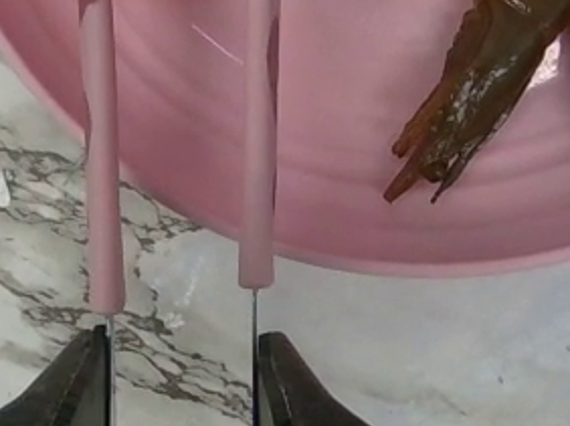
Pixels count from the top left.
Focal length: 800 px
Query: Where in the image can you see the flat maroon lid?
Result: I'd need a view that shows the flat maroon lid, and this one doesn't.
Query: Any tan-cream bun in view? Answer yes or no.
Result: no
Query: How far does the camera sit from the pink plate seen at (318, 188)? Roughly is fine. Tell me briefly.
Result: 7 inches.
